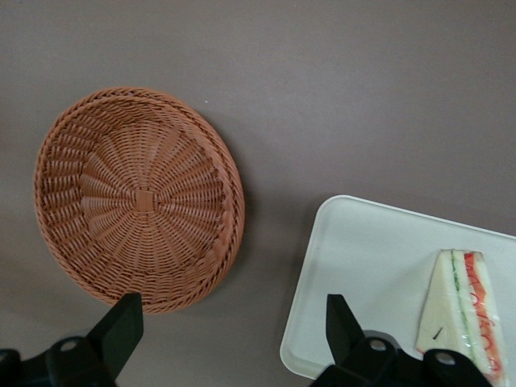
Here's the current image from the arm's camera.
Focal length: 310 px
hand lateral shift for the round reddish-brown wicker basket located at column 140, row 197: 15.3 centimeters to the left
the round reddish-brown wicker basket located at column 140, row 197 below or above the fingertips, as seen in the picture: above
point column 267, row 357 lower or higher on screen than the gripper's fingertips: lower
